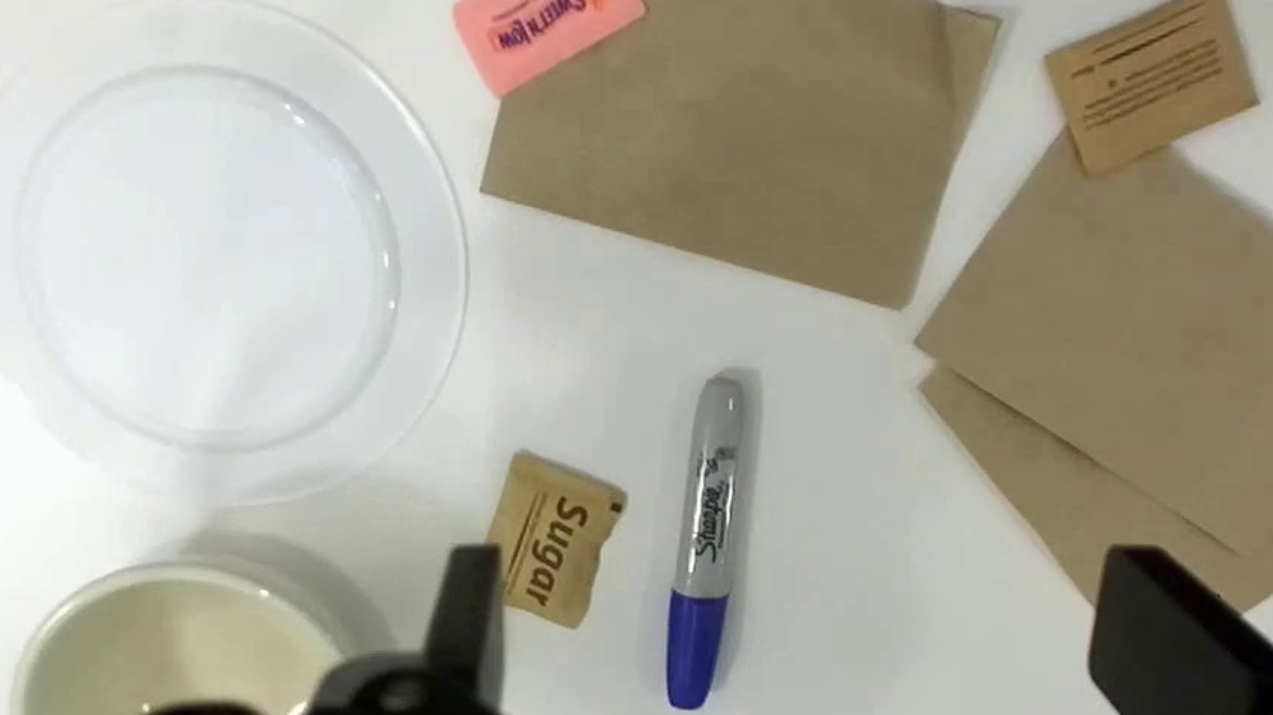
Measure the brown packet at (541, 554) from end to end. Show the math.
Physical size ~ 6.0 cm
Edges: (523, 608), (572, 471)
Size in pixels = sqrt((572 - 523)**2 + (608 - 471)**2) = 145 px
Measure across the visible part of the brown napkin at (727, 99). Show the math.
Physical size ~ 13.7 cm
Edges: (576, 56), (951, 163)
Size in pixels = sqrt((951 - 576)**2 + (163 - 56)**2) = 390 px
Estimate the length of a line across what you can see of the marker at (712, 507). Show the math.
Physical size ~ 13.2 cm
Edges: (686, 707), (729, 379)
Size in pixels = sqrt((729 - 686)**2 + (707 - 379)**2) = 331 px
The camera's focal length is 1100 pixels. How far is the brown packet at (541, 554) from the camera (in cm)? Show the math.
Depth = focal length * physical size / size in pixels = 1100 * 6.0 / 145 = 45.5 cm
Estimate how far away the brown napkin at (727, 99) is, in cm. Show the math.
Depth = focal length * physical size / size in pixels = 1100 * 13.7 / 390 = 38.6 cm
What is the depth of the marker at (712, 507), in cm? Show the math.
Depth = focal length * physical size / size in pixels = 1100 * 13.2 / 331 = 43.9 cm
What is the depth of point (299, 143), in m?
0.391
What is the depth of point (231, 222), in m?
0.400
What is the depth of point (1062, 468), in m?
0.426
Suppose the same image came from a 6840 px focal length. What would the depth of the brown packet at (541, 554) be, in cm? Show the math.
Depth = focal length * physical size / size in pixels = 6840 * 6.0 / 145 = 283.0 cm
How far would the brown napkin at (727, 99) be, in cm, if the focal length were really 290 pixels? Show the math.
Depth = focal length * physical size / size in pixels = 290 * 13.7 / 390 = 10.2 cm
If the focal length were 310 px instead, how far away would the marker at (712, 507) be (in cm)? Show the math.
Depth = focal length * physical size / size in pixels = 310 * 13.2 / 331 = 12.4 cm
